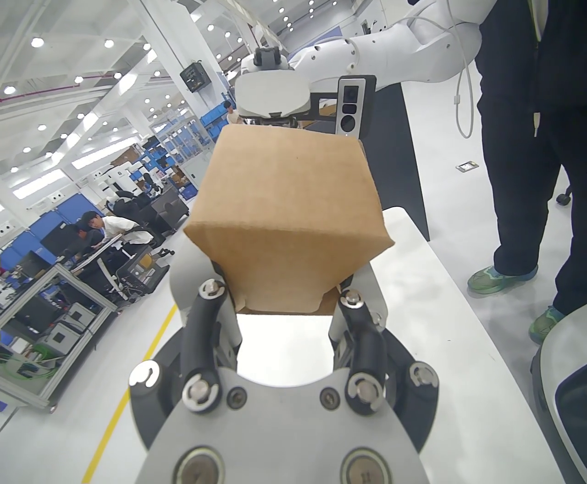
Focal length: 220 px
1. How far is the surface at [495, 232] from where the picture was taken? A rough figure will do.
1.1 meters.
2. How far from the camera would you say the surface at [63, 127] is? A rough figure will do.
5.6 meters.
3. How much greater is the camera distance to the surface at [89, 161] than to the surface at [120, 228]? A rough figure will do.
3.2 meters.
